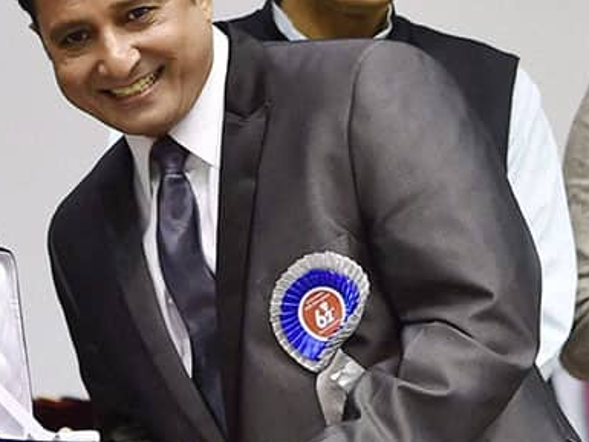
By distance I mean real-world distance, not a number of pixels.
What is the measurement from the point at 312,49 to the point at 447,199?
0.33 m

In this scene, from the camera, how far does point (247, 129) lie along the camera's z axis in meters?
4.68

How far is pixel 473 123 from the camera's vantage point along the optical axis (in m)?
4.74

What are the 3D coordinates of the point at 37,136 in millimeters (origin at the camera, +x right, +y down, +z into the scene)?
(-476, -156, 8420)

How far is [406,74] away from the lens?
468 cm

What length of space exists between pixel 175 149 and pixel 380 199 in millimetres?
353

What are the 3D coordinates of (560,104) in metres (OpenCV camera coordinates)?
(0.53, -0.23, 9.02)

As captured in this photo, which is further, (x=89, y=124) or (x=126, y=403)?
(x=89, y=124)

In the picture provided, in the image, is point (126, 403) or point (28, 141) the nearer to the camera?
point (126, 403)

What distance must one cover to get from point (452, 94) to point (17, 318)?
51cm

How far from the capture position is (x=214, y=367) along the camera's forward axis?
4713mm

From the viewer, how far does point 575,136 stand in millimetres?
6360

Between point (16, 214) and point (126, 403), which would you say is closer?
point (126, 403)

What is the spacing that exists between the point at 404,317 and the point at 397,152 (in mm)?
166

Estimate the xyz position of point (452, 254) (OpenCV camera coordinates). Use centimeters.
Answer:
(16, 3, 449)

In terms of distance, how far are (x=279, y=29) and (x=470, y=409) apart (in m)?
1.90

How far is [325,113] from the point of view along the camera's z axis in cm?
465

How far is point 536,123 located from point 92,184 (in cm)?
136

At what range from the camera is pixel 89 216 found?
16.2 ft

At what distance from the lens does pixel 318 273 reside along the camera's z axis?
453 centimetres

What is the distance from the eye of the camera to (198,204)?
479 centimetres
